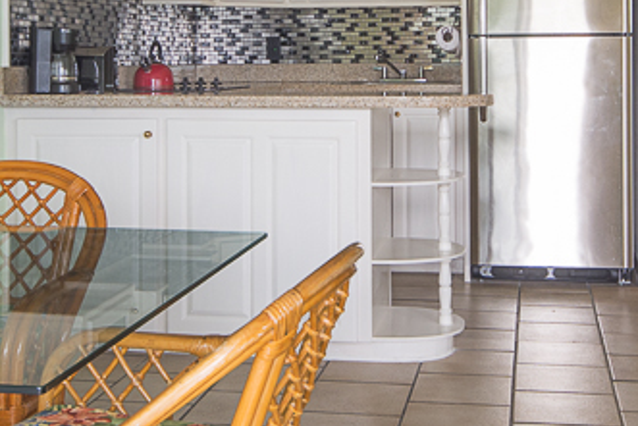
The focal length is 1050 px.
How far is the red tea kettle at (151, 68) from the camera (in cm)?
435.9
